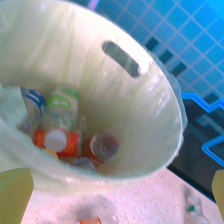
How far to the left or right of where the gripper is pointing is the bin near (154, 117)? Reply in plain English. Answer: 53 millimetres right to line up with the bin near (154, 117).
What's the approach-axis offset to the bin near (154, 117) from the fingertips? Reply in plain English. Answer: Still 200 millimetres.
